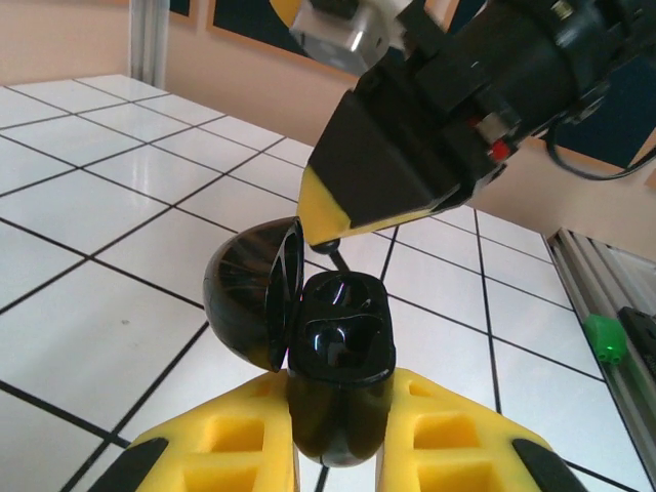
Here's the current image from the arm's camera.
> When you look at this photo, can you tell me which of the two, the spot at pixel (189, 178) or the spot at pixel (630, 48), is positioned farther away from the camera that took it?
spot at pixel (189, 178)
> For this image, determine the depth of the spot at pixel (118, 37). (in m) No need to be exact. Number only.
0.62
> So how far away from us is the spot at pixel (123, 364) in this picture? (in m) No need to be exact. Number only.
0.22
